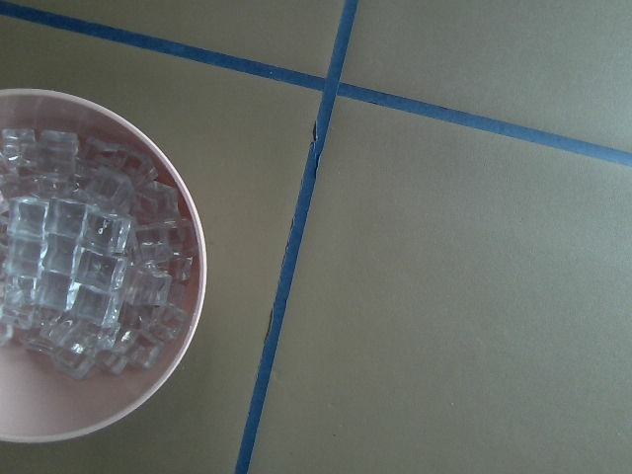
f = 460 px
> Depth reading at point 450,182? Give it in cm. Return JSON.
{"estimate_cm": 36.0}
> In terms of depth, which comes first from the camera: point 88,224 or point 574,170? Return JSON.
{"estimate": "point 88,224"}
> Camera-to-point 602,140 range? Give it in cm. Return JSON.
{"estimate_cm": 36.2}
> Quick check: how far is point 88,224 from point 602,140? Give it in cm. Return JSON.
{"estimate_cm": 38.8}
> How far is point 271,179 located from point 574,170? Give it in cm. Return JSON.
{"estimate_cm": 24.0}
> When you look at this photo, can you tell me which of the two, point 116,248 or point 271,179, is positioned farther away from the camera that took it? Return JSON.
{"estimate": "point 271,179"}
